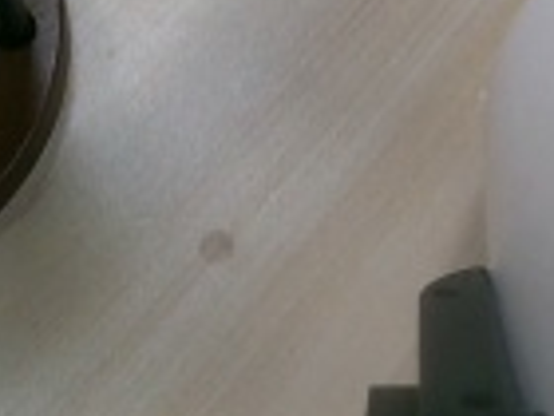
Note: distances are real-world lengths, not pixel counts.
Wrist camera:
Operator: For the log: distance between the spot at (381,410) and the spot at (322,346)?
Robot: Roughly 7.9 centimetres in a straight line.
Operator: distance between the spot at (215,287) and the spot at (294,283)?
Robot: About 1.5 centimetres, straight-line.
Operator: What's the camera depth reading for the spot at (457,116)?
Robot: Its depth is about 18.3 centimetres.
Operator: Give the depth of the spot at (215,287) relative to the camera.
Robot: It's roughly 16.7 centimetres from the lens.
